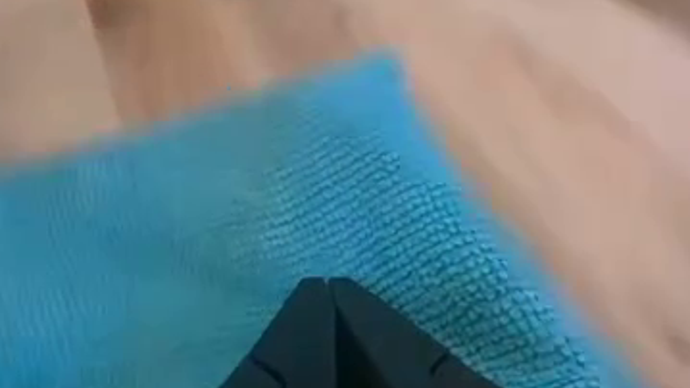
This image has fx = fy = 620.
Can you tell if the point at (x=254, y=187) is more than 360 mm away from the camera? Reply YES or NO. NO
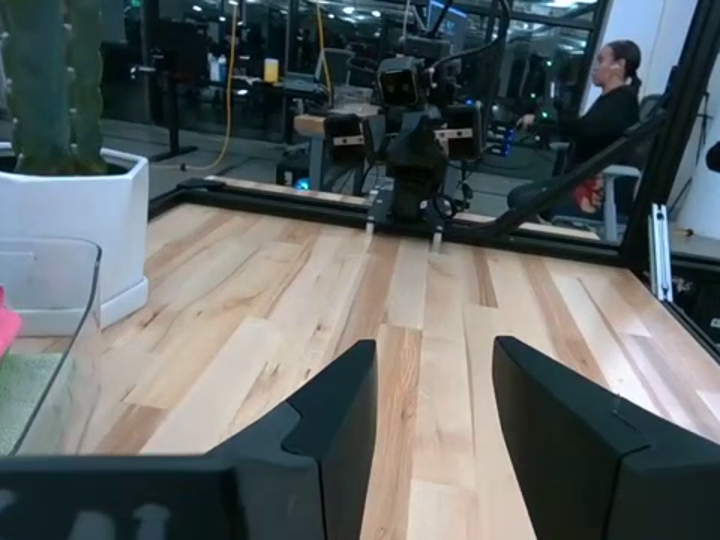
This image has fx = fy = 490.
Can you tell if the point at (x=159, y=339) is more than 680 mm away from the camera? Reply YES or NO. NO
